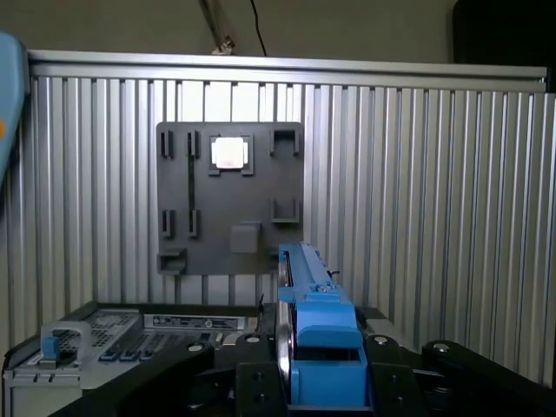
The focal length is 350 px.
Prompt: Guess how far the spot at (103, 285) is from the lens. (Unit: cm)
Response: 49 centimetres.

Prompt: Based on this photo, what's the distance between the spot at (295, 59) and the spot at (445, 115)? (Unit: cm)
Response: 23 centimetres.

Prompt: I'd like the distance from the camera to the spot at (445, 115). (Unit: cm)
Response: 50 centimetres.

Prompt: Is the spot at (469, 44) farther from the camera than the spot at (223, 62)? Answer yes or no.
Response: Yes.

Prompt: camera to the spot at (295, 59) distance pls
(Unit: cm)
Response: 49 centimetres.

